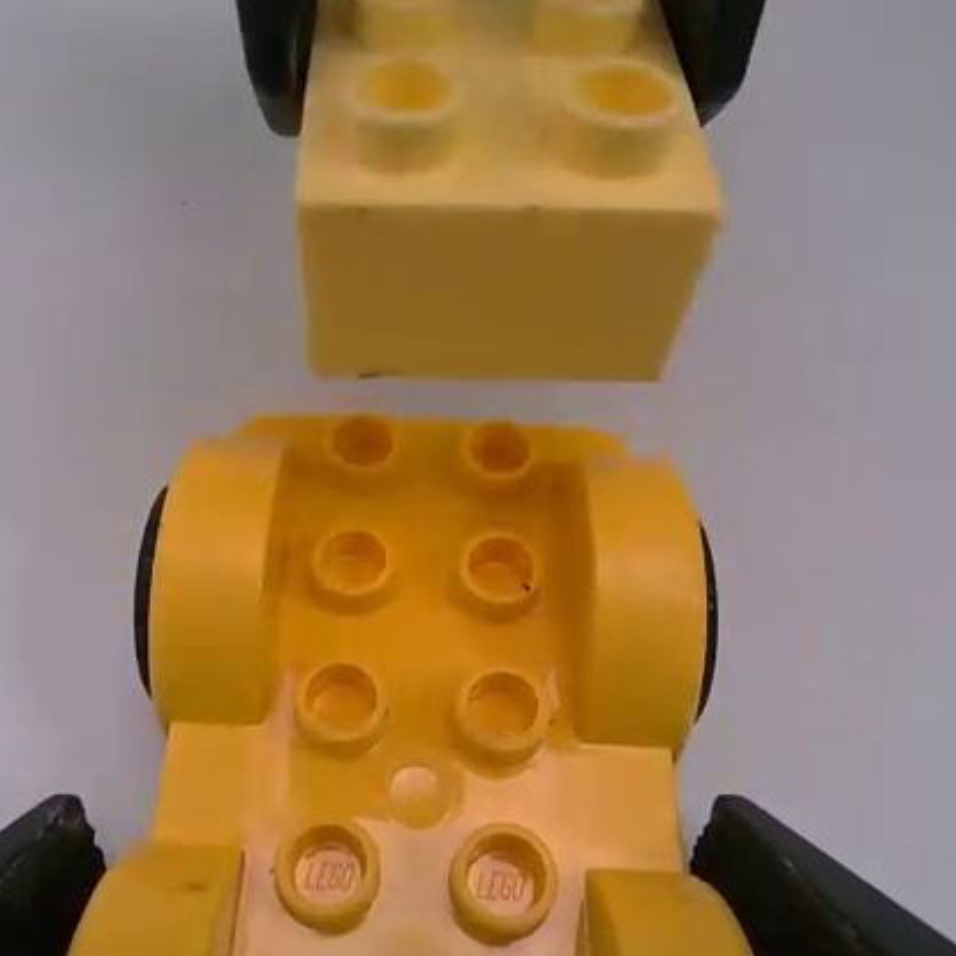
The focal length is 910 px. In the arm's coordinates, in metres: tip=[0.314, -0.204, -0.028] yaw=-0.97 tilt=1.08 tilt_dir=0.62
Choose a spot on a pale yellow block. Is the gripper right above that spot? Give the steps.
Pale yellow block: pixel (495, 294)
Going straight down, the gripper lands at: (391, 847)
Error right in the image: about 0.011 m
Error up in the image: about 0.030 m
Image right, in the arm's axes = (cos(yaw), sin(yaw)) = (cos(-0.97), sin(-0.97)) = (0.565, -0.825)
Image up, in the arm's axes = (-sin(yaw), cos(yaw)) = (0.825, 0.565)
Move = error right * image right + error up * image up = 0.011 * (0.565, -0.825) + 0.030 * (0.825, 0.565) = (0.031, 0.008) m
Goal = tip + move = (0.314, -0.204) + (0.031, 0.008) = (0.345, -0.196) m
Length of the move = sqrt(0.031^2 + 0.008^2) = 0.032 m
Lined up (within 0.02 m)? 0.032 >= 0.02, so no
